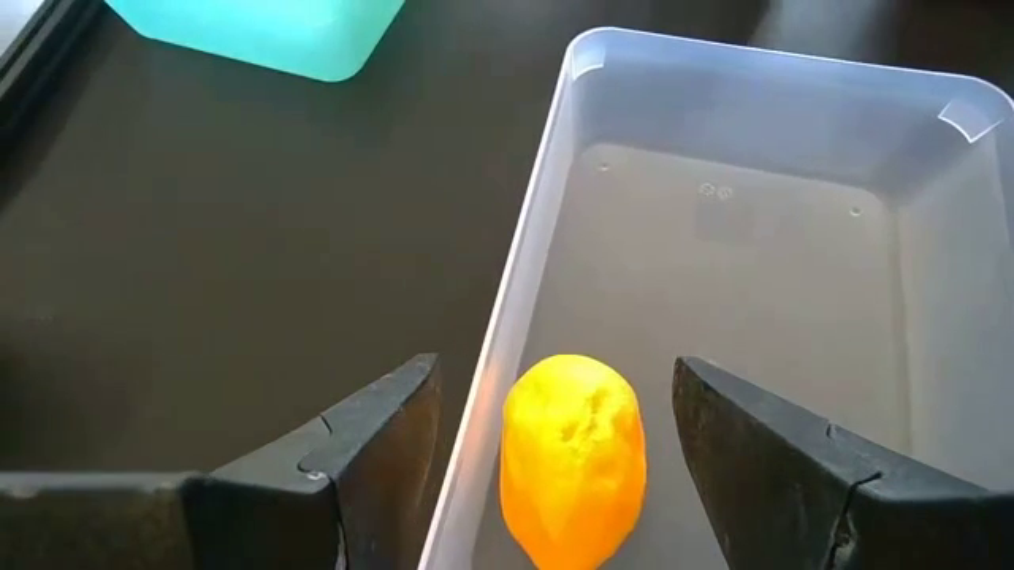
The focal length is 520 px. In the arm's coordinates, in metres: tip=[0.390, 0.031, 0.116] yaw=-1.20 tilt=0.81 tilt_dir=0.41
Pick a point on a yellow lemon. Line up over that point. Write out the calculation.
Yellow lemon: at (574, 461)
Spot straight below the gripper: (553, 440)
Gap right in the image ≈ 0.006 m
Gap up in the image ≈ -0.007 m
Image right, in the arm's axes = (cos(yaw), sin(yaw)) = (cos(-1.20), sin(-1.20)) = (0.362, -0.932)
Image up, in the arm's axes = (-sin(yaw), cos(yaw)) = (0.932, 0.362)
Move = gap right × image right + gap up × image up = 0.006 × (0.362, -0.932) + (-0.007) × (0.932, 0.362) = (-0.004, -0.008) m
New position = tip + move = (0.390, 0.031) + (-0.004, -0.008) = (0.386, 0.023) m
Distance to move = √((-0.004)² + (-0.008)²) = 0.009 m
Lined up already (within 0.02 m)? 0.009 < 0.02, so yes
